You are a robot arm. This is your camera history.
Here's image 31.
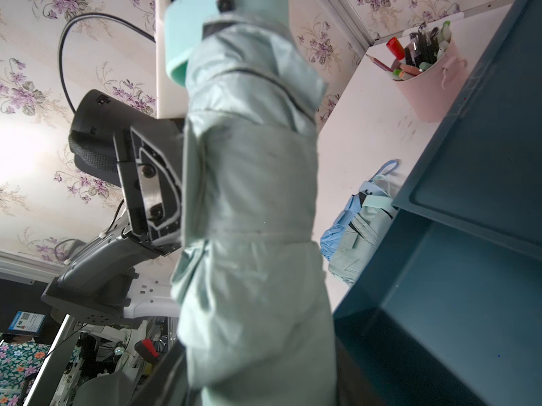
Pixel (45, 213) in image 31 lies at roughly 0.54 metres from the camera.
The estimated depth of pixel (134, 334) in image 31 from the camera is 0.08 metres.
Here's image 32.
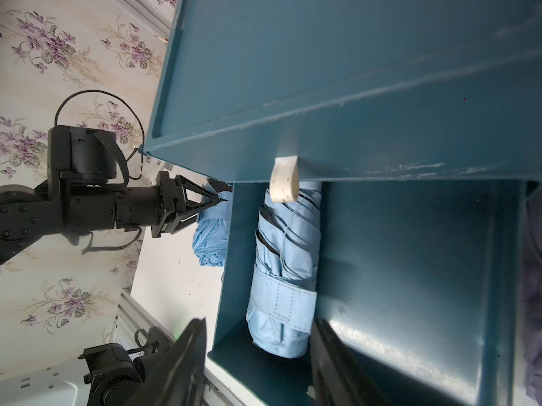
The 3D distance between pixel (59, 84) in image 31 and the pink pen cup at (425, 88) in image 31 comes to 0.77 metres.
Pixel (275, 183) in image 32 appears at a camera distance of 0.11 metres.
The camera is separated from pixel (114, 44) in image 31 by 0.51 metres.
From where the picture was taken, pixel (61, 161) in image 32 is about 0.24 metres away.
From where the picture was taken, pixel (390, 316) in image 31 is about 0.27 metres away.
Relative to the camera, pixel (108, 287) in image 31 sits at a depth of 0.35 metres.
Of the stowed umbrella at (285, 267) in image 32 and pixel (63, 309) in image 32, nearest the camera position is the stowed umbrella at (285, 267) in image 32.
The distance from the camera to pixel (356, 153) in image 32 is 0.10 metres.
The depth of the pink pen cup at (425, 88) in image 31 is 0.42 metres.
